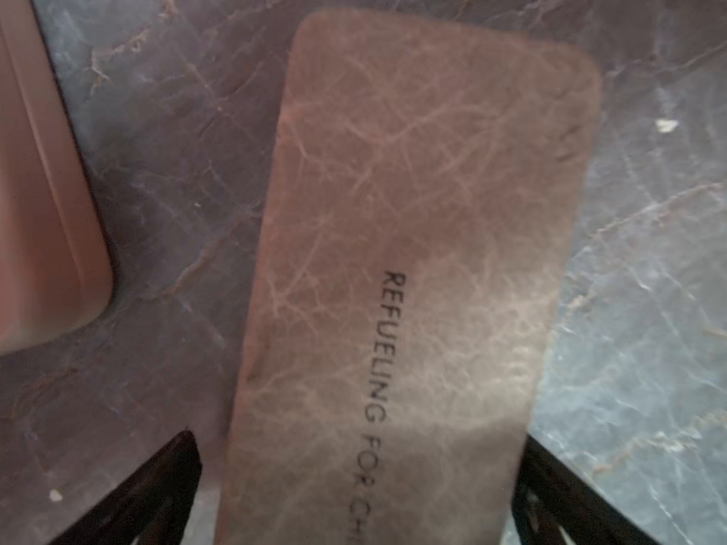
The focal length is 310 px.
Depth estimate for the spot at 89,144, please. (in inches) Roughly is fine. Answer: ~4in
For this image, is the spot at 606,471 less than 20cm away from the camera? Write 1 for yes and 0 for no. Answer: 1
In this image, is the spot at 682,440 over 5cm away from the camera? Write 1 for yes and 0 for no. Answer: 1
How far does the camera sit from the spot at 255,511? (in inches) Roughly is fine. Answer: ~3in
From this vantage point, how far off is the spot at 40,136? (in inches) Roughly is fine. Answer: ~3in
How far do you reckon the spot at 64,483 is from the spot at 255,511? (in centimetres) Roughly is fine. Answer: ~9cm
